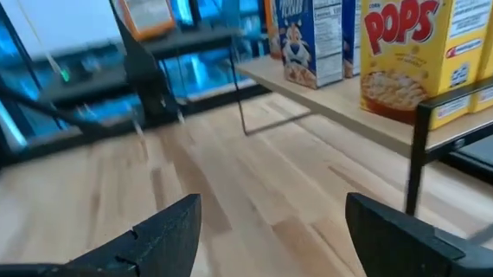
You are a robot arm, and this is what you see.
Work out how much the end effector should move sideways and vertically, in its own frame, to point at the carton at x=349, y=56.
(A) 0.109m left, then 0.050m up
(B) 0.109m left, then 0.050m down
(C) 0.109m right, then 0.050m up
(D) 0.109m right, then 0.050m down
C
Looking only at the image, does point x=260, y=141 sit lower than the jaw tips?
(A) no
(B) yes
A
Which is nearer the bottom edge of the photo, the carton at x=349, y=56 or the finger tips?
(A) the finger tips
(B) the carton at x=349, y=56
A
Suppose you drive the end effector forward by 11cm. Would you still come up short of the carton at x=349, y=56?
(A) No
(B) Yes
B
